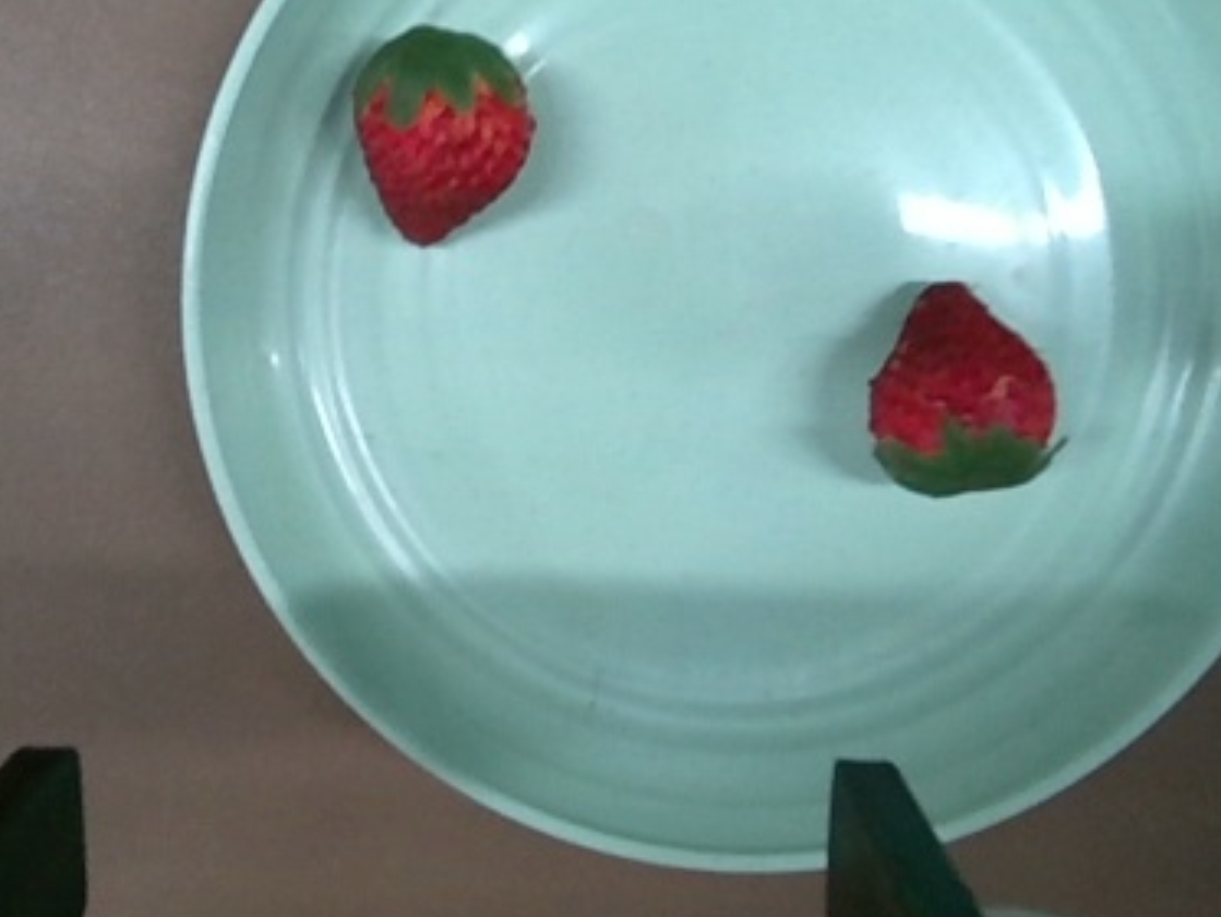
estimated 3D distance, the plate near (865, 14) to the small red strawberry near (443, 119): 3.2 inches.
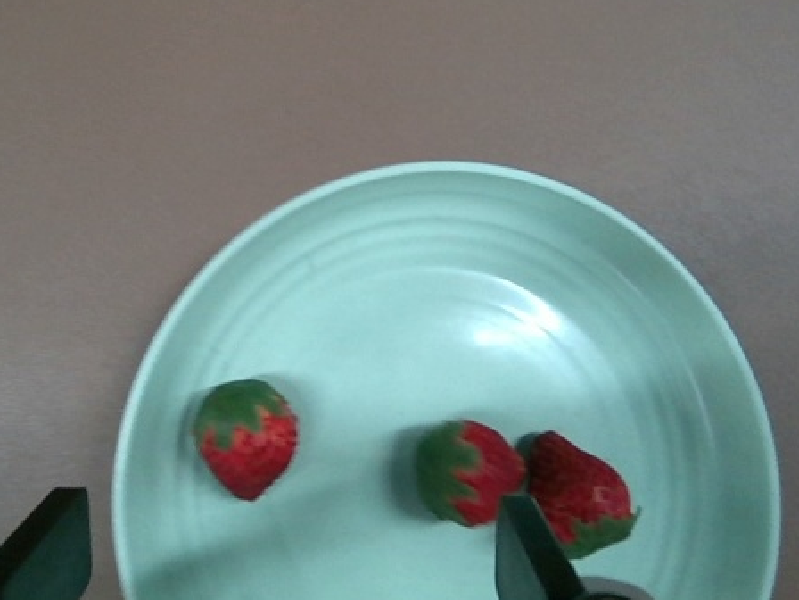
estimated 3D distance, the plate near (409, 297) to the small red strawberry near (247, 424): 2.7 inches.
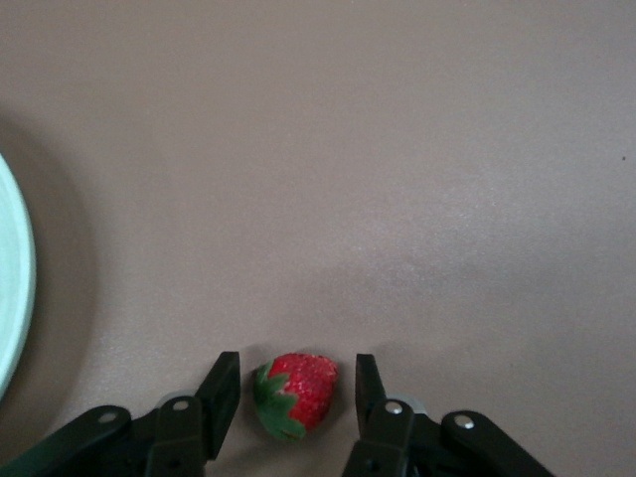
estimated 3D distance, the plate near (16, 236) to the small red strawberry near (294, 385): 4.8 inches.
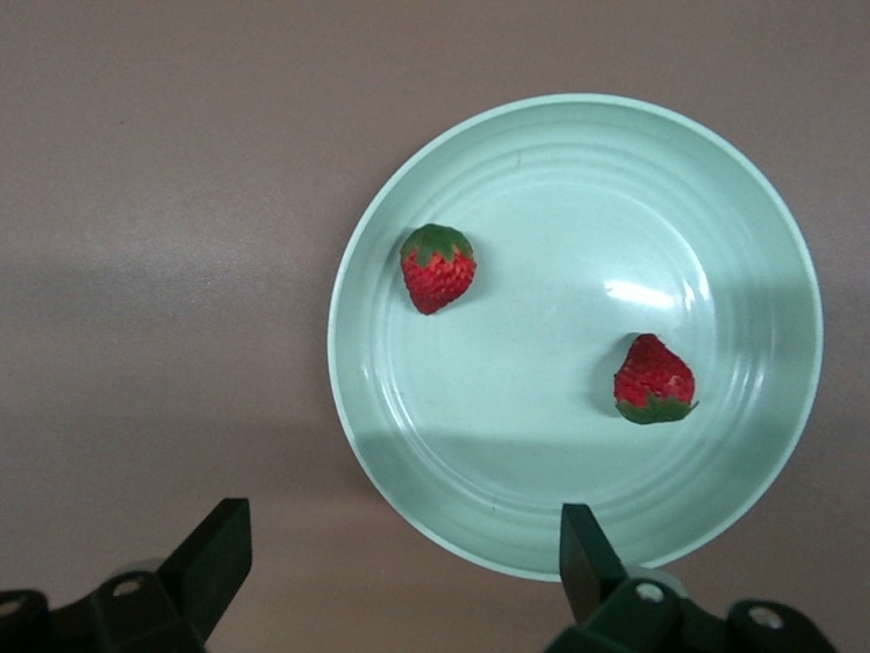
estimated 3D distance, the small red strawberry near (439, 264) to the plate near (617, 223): 3.2 inches.
